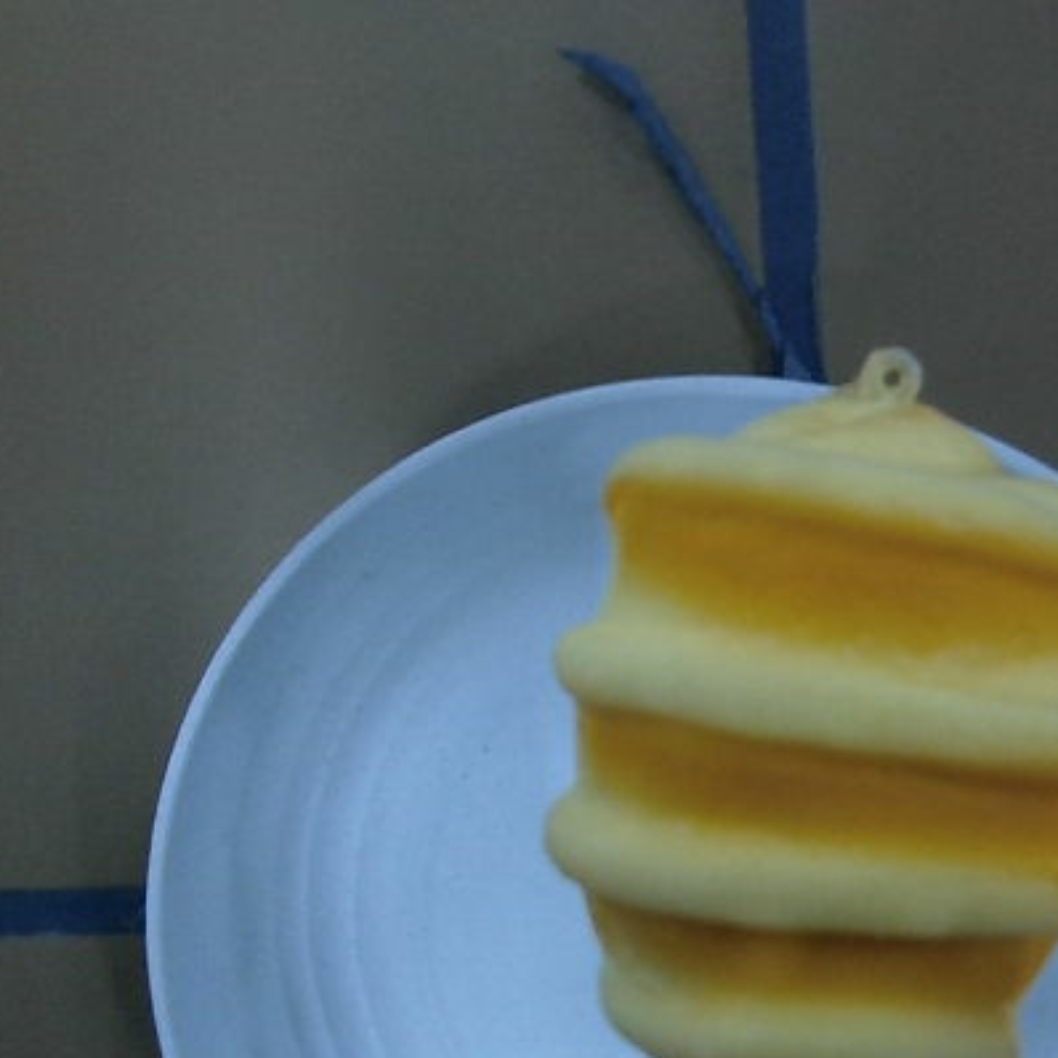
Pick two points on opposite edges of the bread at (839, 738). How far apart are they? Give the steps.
True size ≈ 7.1 cm
Edge pixels: (615, 1025), (1039, 483)
Size in pixels = √((1039 - 615)² + (1025 - 483)²) = 688 px
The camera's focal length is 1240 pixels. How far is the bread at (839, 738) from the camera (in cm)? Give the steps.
Depth = focal length × true size / size in pixels = 1240 × 7.1 / 688 = 12.8 cm
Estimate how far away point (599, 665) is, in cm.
12.4
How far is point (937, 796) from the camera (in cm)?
12.1
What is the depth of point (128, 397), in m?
0.234
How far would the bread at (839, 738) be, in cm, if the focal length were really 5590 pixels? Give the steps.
Depth = focal length × true size / size in pixels = 5590 × 7.1 / 688 = 57.7 cm
